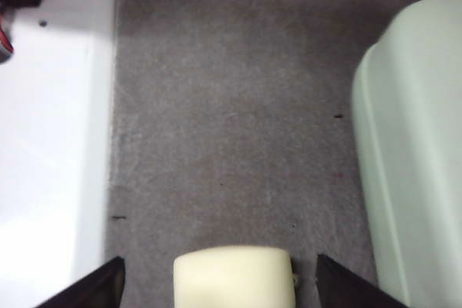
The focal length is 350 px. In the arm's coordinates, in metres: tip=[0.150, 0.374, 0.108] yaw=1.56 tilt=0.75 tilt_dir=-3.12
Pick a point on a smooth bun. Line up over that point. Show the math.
Smooth bun: pixel (234, 286)
Going straight down, the gripper lands at: (224, 281)
Gap right in the picture ≈ 0.005 m
Gap up in the picture ≈ -0.003 m
Picture right, in the arm's axes = (cos(yaw), sin(yaw)) = (cos(1.56), sin(1.56)) = (0.011, 1.000)
Picture up, in the arm's axes = (-sin(yaw), cos(yaw)) = (-1.000, 0.011)
Move = gap right × picture right + gap up × picture up = 0.005 × (0.011, 1.000) + (-0.003) × (-1.000, 0.011) = (0.003, 0.005) m
Target = tip + move = (0.150, 0.374) + (0.003, 0.005) = (0.153, 0.379) m
Distance to move = √(0.003² + 0.005²) = 0.006 m
Lined up before moving (within 0.02 m)? 0.006 < 0.02, so yes
